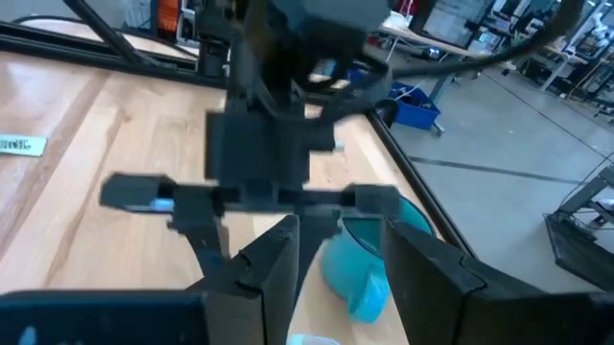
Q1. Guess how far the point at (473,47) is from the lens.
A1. 2.45m, roughly.

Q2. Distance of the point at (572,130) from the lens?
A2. Around 4.14m.

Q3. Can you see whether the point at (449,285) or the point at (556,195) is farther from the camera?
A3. I think the point at (556,195).

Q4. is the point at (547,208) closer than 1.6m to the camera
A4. No

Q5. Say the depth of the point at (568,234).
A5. The depth is 2.20m.

